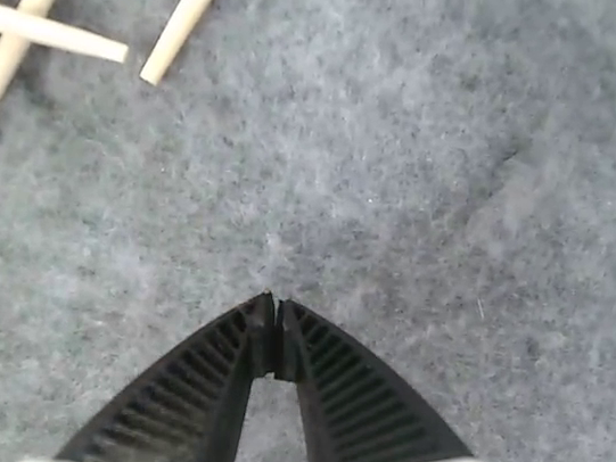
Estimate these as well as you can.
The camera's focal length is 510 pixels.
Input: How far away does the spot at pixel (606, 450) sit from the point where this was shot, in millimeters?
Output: 158
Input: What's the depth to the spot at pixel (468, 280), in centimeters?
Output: 14.7
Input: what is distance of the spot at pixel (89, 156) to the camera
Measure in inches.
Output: 5.1
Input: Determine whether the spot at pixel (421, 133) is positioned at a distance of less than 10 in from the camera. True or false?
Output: True.
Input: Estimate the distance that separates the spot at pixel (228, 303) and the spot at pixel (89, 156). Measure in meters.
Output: 0.051
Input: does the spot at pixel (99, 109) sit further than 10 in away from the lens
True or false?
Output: False.
